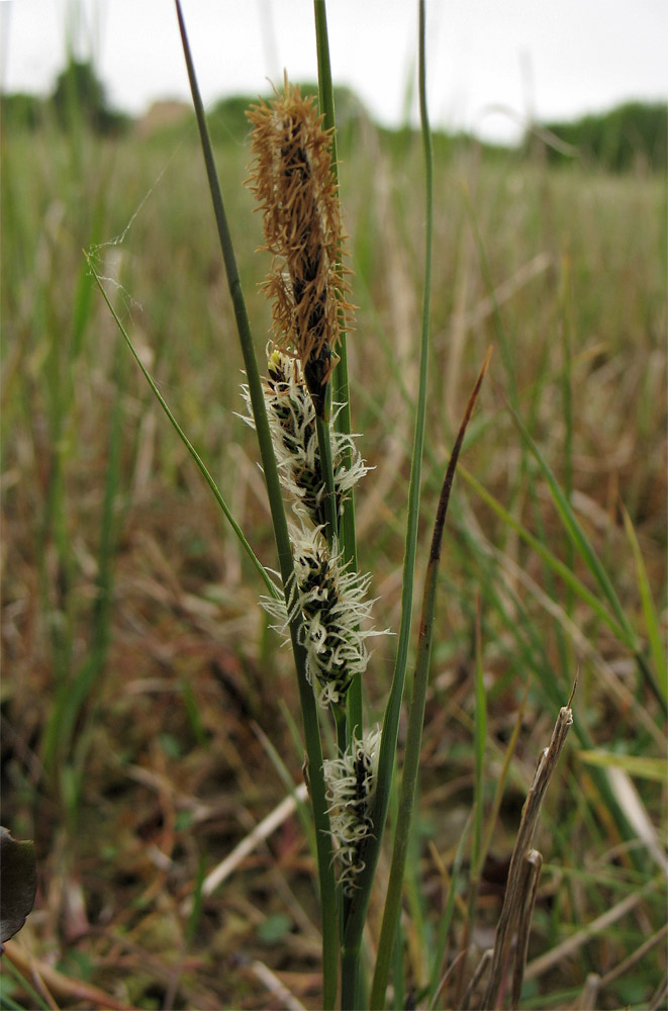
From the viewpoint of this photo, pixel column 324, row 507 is 4 inches away.
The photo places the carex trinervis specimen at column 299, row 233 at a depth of 3 inches.
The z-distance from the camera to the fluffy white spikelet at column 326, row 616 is 4 inches.
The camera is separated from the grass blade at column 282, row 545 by 3 inches.
